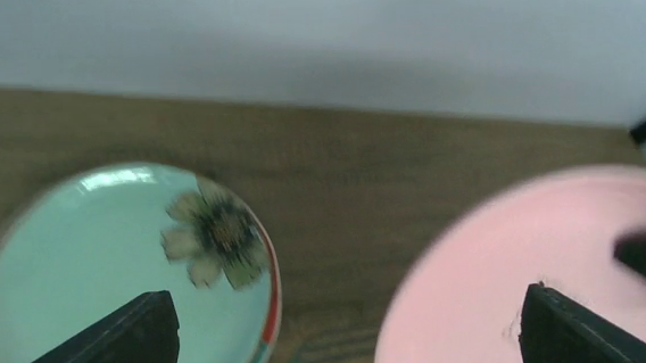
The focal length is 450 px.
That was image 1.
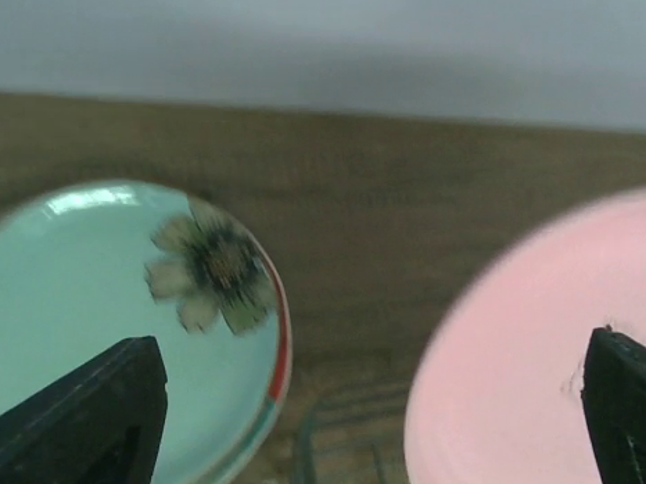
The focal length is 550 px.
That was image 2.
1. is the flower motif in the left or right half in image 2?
Left
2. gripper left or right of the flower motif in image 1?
Right
